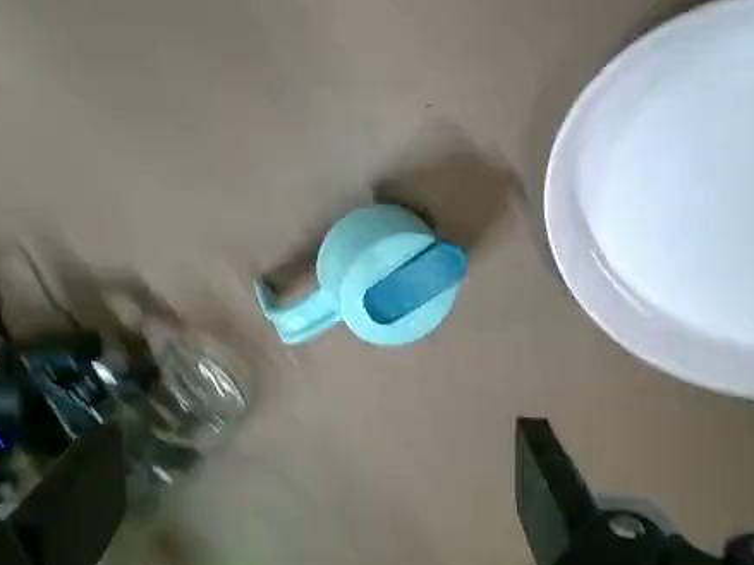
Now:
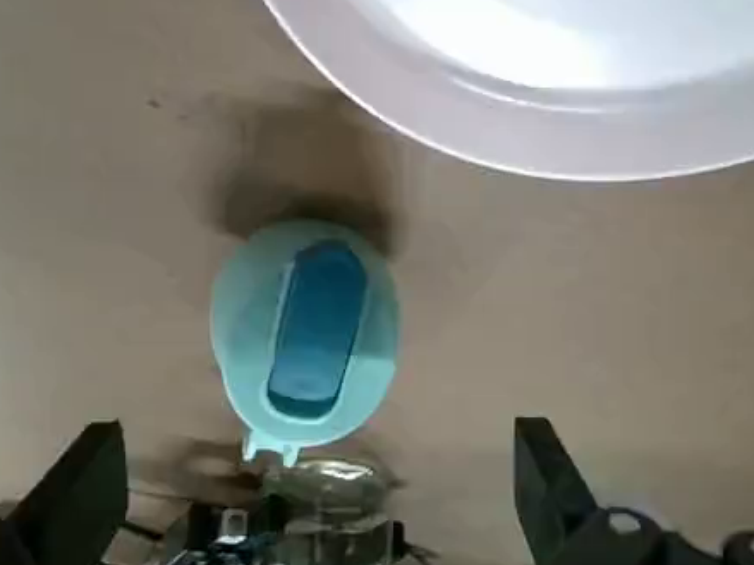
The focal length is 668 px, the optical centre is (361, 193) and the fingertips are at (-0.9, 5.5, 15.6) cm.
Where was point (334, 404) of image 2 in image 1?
[392, 322]
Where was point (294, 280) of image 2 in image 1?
[431, 248]
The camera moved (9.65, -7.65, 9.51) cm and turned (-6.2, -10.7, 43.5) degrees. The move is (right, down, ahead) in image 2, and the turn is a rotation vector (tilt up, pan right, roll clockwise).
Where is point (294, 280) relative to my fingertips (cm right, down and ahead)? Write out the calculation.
Same point in image 1: (431, 248)
Lens distortion: small
With the camera's turn undone = (431, 248) rotated by (6.2, 10.7, -43.5) degrees = (542, 71)
Shift in x = 542 - 294 = 248 px
Pixels from centre = 542 - 361 = 181 px
Depth = (focal length * move right - pixels from centre * move ahead) / shift = (668 * 9.65 - 181 * 9.51) / 248 = (6446.2 - 1721.31) / 248 = 4724.89 / 248 = 19.1 cm
Right of the camera = (x - centre x) * depth / focal length = (294 - 361) * 19.1 / 668 = -1.9 cm
Down from the camera = (y - centre y) * depth / focal length = (280 - 193) * 19.1 / 668 = 2.5 cm
From the fingertips = (right, down, depth) - fingertips = (-1.9, 2.5, 19.1) - (-0.9, 5.5, 15.6) = (-1.0, -3.0, 3.5) cm
Between the fingers? no
